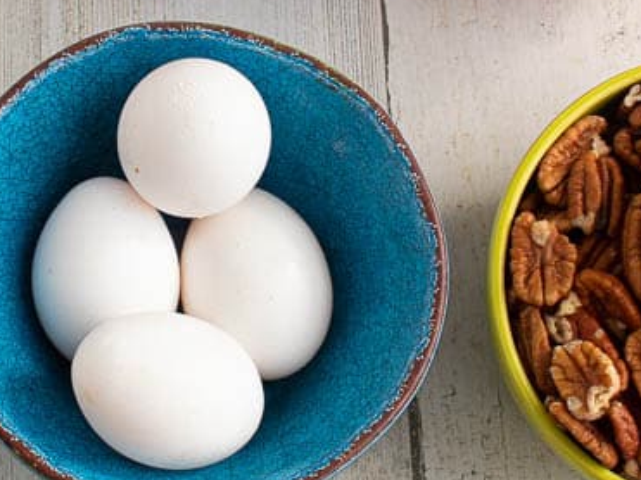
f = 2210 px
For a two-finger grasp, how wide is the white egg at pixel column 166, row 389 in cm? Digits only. 4.5
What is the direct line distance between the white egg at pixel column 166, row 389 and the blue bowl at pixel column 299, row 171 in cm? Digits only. 9.5
